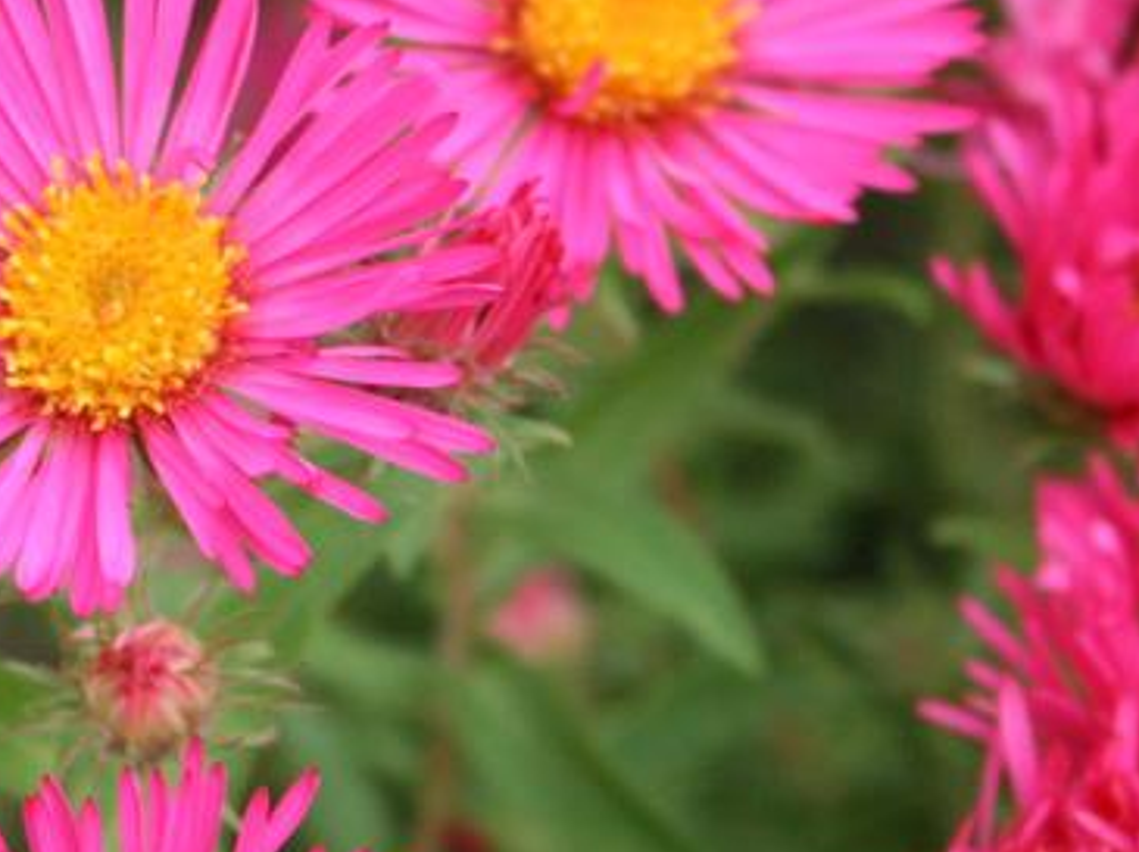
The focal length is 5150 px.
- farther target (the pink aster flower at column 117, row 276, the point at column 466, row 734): the point at column 466, row 734
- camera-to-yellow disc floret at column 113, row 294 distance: 26.6 cm
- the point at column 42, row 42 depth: 27.1 cm
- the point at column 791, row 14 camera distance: 29.8 cm
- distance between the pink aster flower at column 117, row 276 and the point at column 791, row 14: 5.0 cm
